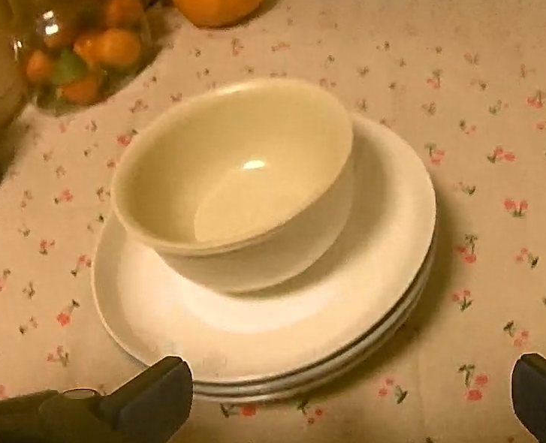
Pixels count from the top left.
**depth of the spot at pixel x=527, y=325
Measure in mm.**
Close to 241 mm.

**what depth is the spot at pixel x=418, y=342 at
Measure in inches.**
It's 9.9 in away.

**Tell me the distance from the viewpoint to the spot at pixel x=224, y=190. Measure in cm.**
About 29.2 cm from the camera.

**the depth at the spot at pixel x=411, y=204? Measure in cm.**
Approximately 25.4 cm.

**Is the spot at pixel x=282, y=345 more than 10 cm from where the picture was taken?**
yes

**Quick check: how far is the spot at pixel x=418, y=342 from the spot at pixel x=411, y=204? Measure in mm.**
It's about 65 mm.

